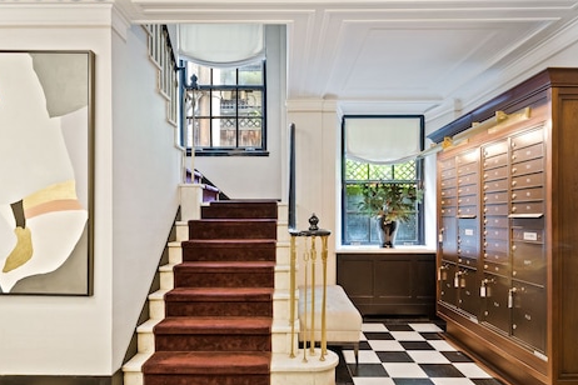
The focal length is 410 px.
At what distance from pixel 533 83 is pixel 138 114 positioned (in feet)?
9.08

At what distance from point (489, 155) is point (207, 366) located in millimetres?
2685

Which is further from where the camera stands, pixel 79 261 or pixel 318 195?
pixel 318 195

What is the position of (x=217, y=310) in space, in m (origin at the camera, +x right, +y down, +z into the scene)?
(-0.59, 0.97, 3.29)

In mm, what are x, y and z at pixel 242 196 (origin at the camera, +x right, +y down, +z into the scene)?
(-703, 74, 6084)

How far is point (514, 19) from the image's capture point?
2.92 m

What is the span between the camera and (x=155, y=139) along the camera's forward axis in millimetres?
3562

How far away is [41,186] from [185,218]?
1.78 m

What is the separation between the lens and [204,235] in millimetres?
4163

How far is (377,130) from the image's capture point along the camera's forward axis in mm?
5755

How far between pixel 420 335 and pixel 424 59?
9.01 ft

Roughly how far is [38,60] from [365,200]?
3.92 meters

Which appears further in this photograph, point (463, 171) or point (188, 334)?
point (463, 171)

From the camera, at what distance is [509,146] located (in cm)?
299

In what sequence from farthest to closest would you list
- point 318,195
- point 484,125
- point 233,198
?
point 233,198 → point 318,195 → point 484,125

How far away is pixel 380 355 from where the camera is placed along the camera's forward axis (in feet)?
11.6

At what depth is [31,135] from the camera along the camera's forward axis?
264cm

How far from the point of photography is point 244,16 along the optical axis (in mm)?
2880

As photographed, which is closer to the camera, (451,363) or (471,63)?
(451,363)

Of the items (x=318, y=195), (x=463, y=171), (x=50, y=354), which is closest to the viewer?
(x=50, y=354)

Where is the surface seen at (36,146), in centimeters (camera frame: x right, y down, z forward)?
(-163, -29, 264)

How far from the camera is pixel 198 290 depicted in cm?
342

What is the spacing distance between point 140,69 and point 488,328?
3.44 meters
